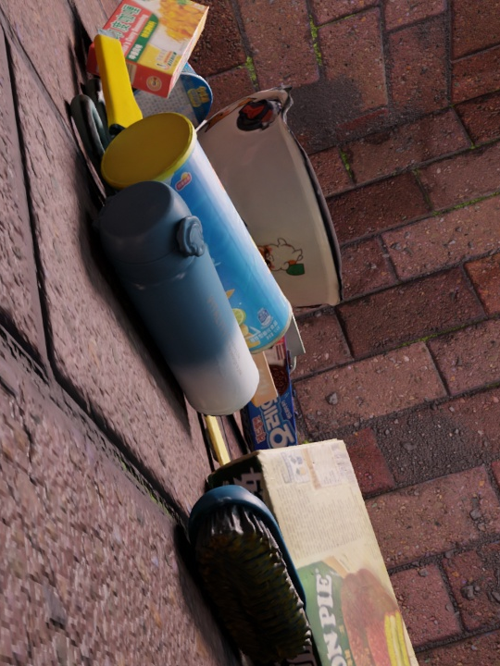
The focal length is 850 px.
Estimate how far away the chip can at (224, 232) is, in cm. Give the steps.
Edge pixels: (125, 128), (291, 321)
Physical span parallel to the image plane ~ 19.7 cm
Span in the image = sqrt((291 - 125)**2 + (321 - 128)**2) = 255 px
Depth = focal length * physical span / span in the image = 850 * 19.7 / 255 = 65.7 cm
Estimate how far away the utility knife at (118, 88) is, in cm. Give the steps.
Edge pixels: (99, 33), (128, 126)
Physical span parallel to the image plane ~ 7.8 cm
Span in the image = sqrt((128 - 99)**2 + (126 - 33)**2) = 97 px
Depth = focal length * physical span / span in the image = 850 * 7.8 / 97 = 68.4 cm
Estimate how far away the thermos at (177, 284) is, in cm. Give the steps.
Edge pixels: (127, 187), (238, 409)
Physical span parallel to the image plane ~ 17.8 cm
Span in the image = sqrt((238 - 127)**2 + (409 - 187)**2) = 248 px
Depth = focal length * physical span / span in the image = 850 * 17.8 / 248 = 61.0 cm
